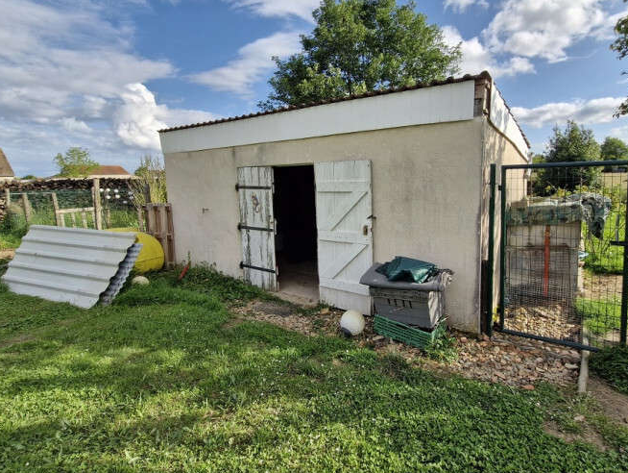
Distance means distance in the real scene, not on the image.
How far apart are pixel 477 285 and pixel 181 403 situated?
3166 millimetres

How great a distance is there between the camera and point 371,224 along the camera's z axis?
4493 millimetres

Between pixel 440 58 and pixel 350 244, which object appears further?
pixel 440 58

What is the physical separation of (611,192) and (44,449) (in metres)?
6.08

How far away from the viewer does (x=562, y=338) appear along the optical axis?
12.1ft

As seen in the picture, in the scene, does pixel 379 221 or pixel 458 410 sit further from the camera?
pixel 379 221

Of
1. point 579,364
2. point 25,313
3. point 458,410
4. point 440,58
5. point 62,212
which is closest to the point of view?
point 458,410

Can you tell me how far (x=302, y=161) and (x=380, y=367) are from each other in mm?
3166

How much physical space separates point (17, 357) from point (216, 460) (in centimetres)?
303

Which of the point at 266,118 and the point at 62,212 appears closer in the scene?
the point at 266,118

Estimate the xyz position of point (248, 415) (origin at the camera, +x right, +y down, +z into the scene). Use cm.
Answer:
(-49, 140, 282)

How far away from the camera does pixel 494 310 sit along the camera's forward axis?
4.05 meters

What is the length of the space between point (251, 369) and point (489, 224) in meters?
3.10

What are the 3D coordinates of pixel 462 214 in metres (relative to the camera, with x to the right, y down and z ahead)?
(1.73, -0.26, 3.71)

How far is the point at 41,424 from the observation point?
2936 mm

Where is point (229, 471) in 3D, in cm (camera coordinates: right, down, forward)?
(-52, 149, 231)

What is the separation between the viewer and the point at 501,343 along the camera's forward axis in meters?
3.74

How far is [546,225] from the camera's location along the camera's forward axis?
449 cm

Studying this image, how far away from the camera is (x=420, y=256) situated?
4.10 metres

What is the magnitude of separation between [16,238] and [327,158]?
11.1 metres

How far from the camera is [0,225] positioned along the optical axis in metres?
12.2

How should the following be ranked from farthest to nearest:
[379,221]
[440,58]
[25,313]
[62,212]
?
[440,58]
[62,212]
[25,313]
[379,221]

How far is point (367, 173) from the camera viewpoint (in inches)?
172
